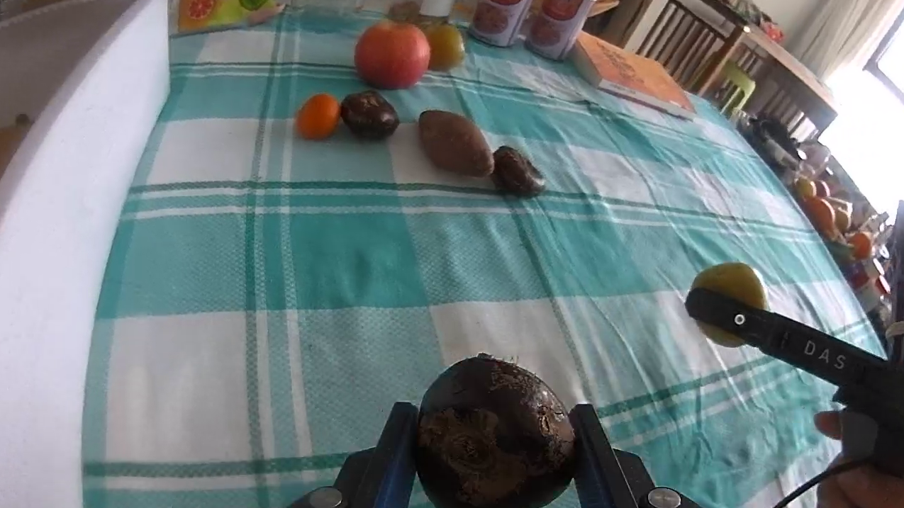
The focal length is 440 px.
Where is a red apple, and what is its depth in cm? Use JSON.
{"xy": [392, 55], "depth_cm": 32.0}
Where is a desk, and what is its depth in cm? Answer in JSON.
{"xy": [270, 273], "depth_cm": 21.5}
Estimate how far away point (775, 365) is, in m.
0.335
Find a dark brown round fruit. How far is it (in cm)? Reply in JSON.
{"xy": [495, 447], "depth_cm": 9.1}
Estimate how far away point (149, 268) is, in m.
0.185
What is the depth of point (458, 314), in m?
0.244
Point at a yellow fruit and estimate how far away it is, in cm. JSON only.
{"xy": [731, 280], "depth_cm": 22.7}
